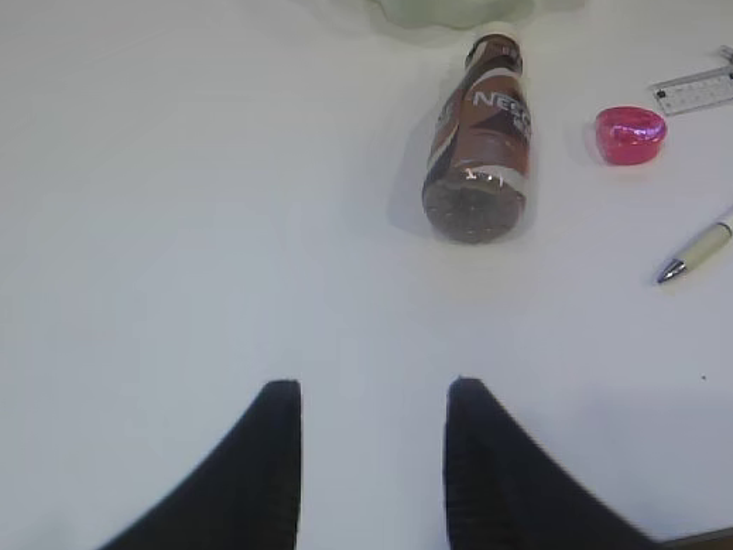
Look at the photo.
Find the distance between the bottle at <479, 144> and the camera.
The bottle at <479, 144> sits 38.0 cm from the camera.
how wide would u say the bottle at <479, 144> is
Side to side, the width of the bottle at <479, 144> is about 5.5 cm.
